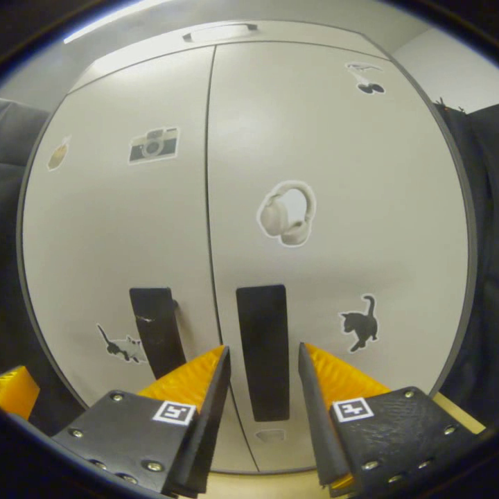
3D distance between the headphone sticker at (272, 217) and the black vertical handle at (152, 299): 10.8 centimetres.
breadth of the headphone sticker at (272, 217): 4.0 centimetres.
